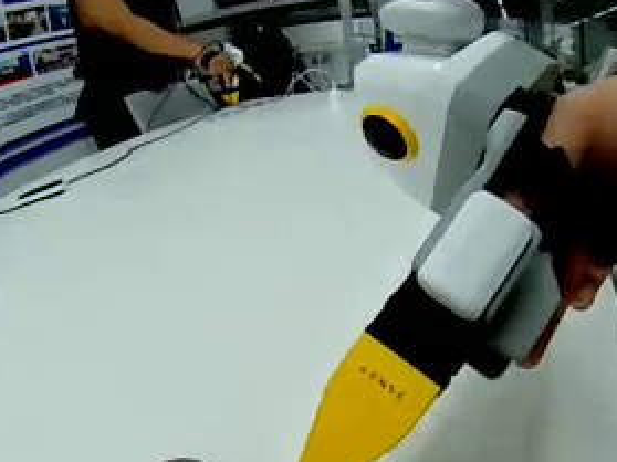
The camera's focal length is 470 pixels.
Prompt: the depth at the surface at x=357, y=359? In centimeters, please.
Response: Depth: 12.3 cm.

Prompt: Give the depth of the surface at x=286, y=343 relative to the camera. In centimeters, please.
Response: 28.9 cm from the camera.

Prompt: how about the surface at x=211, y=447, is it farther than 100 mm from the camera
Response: Yes

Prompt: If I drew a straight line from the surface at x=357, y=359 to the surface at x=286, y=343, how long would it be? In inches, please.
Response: Close to 6.8 in.

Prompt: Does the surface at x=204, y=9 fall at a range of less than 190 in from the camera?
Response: Yes

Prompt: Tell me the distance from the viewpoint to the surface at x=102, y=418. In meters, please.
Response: I'd estimate 0.239 m.

